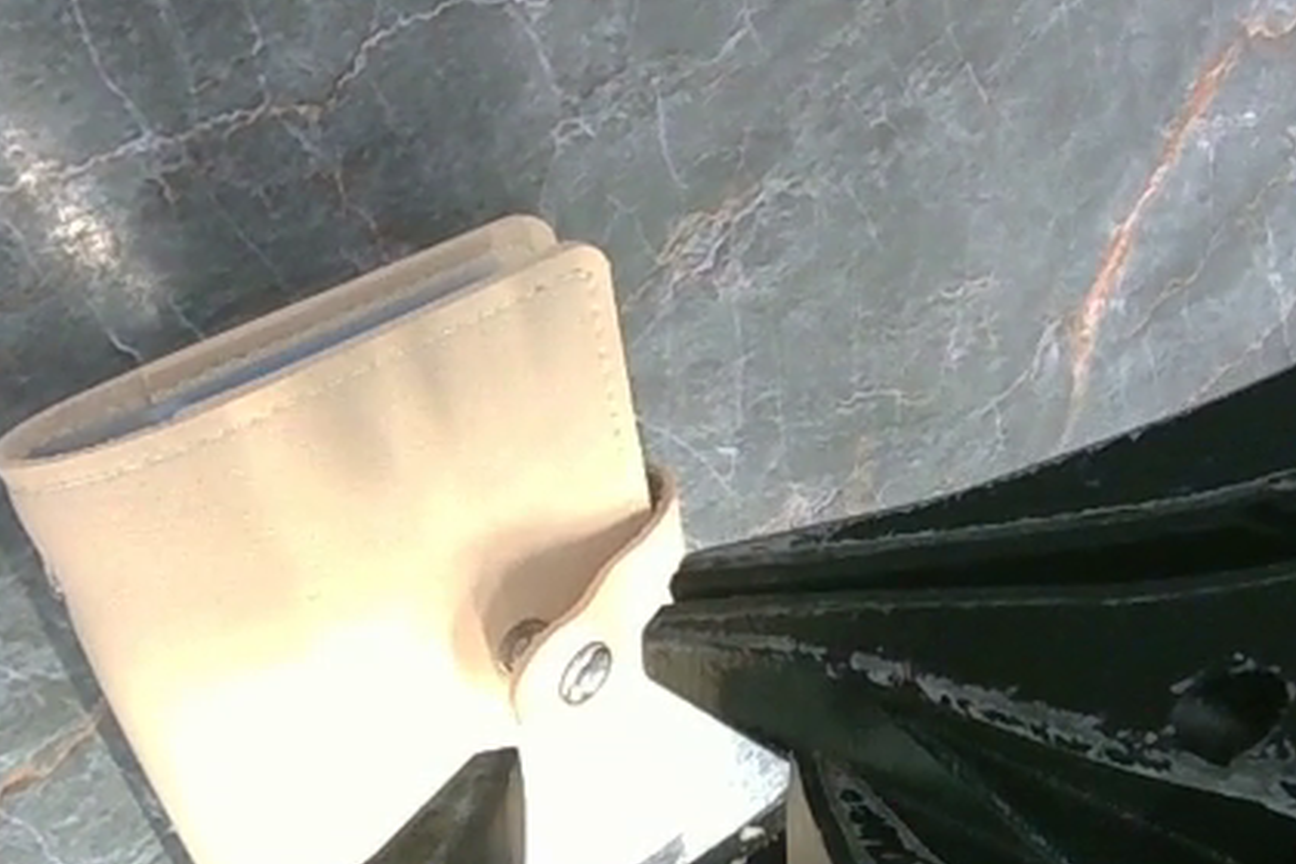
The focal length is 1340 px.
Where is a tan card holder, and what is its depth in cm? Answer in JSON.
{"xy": [347, 507], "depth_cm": 16.2}
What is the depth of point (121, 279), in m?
0.15
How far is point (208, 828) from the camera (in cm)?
17.5
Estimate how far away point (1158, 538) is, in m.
0.11
